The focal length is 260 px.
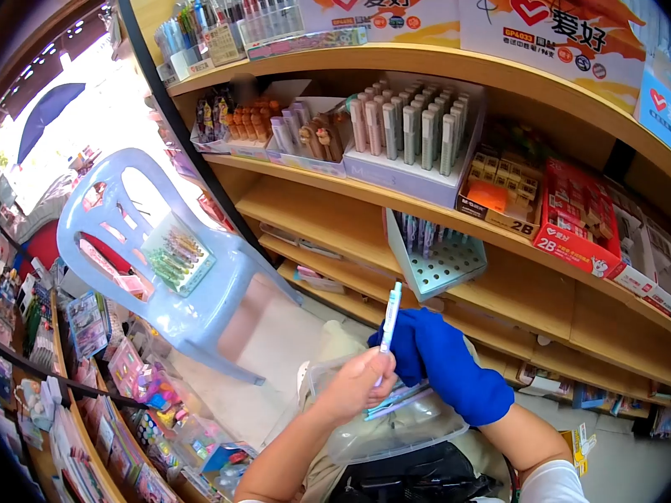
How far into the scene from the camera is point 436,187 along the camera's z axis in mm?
287

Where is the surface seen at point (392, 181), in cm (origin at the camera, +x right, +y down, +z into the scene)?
(7.4, -9.0, 32.0)

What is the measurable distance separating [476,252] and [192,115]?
74.6cm

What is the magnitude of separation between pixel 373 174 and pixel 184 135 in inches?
20.84

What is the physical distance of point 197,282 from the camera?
0.692m

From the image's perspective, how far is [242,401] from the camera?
33.46 inches

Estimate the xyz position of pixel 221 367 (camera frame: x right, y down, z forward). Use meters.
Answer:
(-0.356, 0.357, 0.686)

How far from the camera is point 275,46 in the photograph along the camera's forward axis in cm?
22.5

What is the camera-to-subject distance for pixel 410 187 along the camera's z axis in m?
0.313

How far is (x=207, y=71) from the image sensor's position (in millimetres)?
340

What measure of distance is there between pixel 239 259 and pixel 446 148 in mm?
599

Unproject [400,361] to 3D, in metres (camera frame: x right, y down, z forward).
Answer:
(0.076, 0.130, 0.278)

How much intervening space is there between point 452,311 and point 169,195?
913 millimetres

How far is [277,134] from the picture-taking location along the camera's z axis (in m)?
0.398

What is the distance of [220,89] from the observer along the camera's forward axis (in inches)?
18.41

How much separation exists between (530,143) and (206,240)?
887 millimetres

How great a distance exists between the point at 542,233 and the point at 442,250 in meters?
0.235

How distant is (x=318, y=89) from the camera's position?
0.552 m
